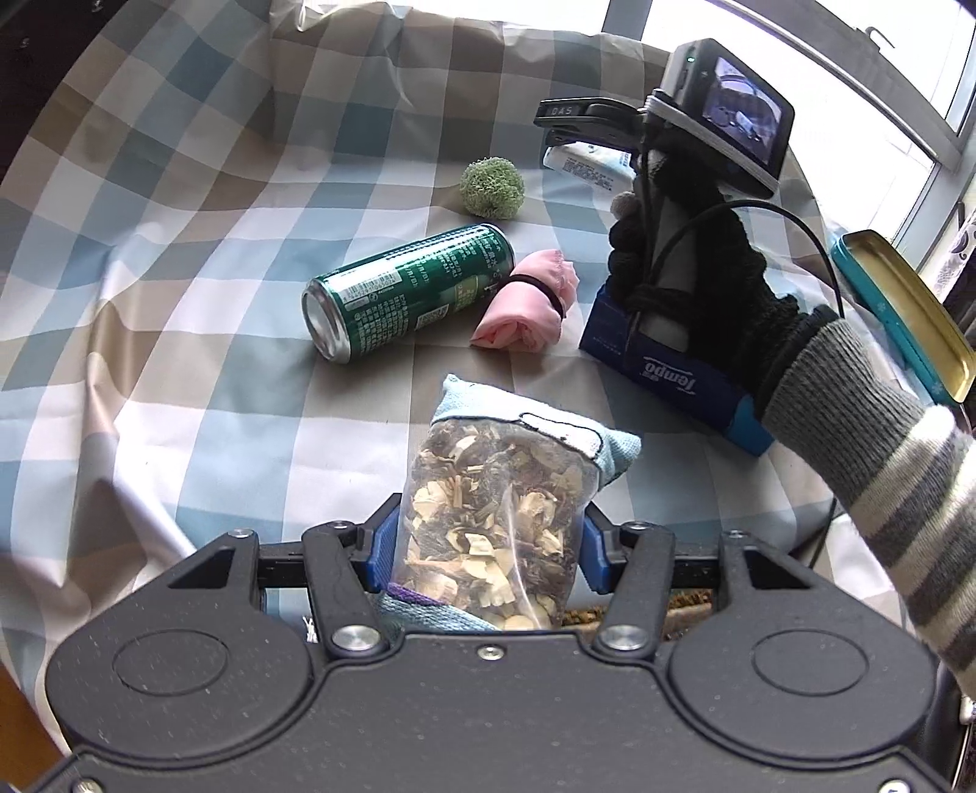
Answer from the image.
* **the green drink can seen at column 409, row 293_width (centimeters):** 5
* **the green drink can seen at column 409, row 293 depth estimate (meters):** 0.26
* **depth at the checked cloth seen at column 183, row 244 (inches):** 13
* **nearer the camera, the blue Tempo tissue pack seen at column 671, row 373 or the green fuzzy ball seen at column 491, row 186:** blue Tempo tissue pack
